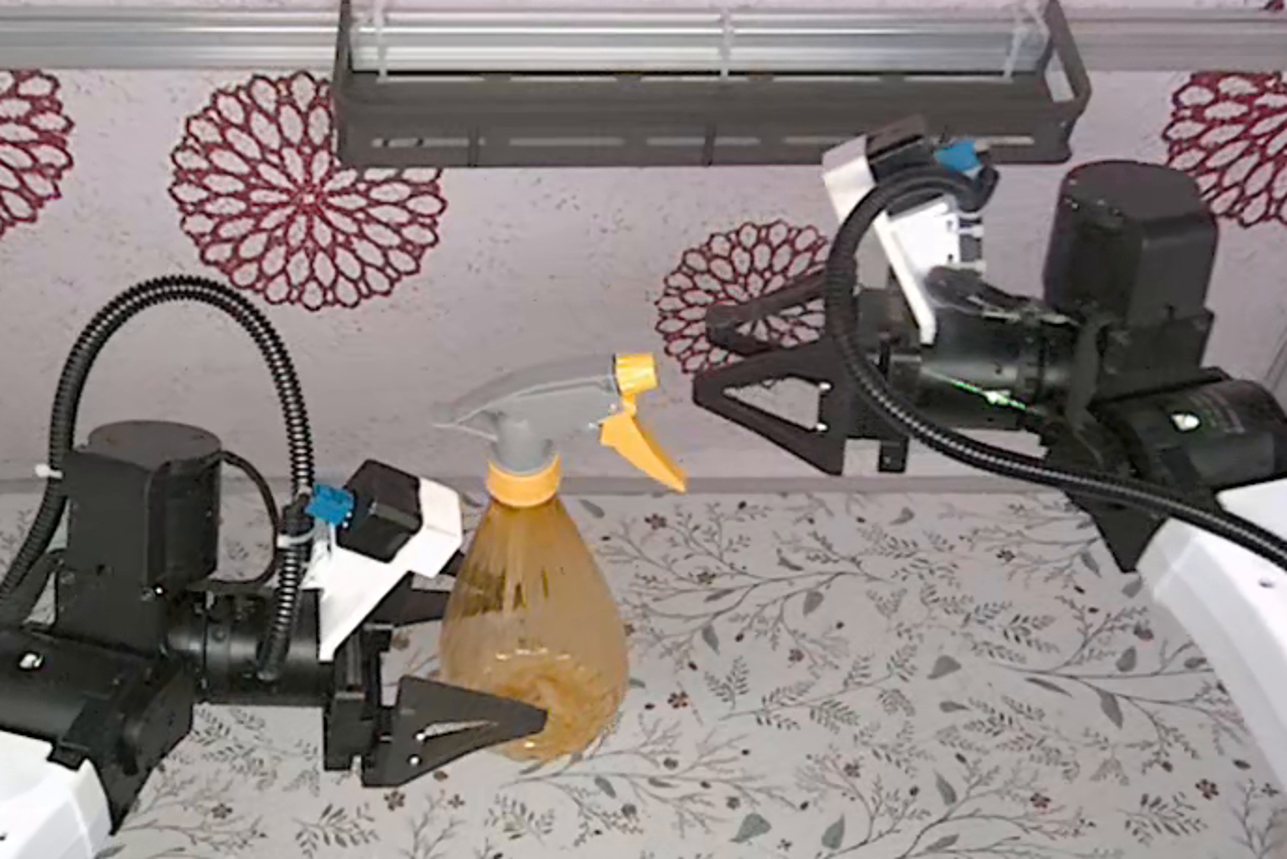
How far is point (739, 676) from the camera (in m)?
1.109
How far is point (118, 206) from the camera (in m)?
1.060
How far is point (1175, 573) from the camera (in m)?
0.566
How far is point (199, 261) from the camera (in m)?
1.105
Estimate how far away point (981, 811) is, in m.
1.035
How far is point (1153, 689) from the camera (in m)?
1.106
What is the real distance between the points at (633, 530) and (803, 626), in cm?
17.2
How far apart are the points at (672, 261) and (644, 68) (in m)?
0.195
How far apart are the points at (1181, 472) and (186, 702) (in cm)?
42.1
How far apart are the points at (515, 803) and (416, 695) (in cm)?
44.1
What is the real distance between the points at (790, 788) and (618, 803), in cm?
12.9
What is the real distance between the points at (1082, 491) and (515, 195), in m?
0.596
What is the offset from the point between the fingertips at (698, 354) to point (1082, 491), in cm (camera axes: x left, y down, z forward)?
-15.3, 7.5, -8.8
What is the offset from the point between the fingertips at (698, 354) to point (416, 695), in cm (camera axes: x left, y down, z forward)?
13.3, 16.3, -7.5
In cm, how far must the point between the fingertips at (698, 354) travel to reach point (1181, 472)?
22.8
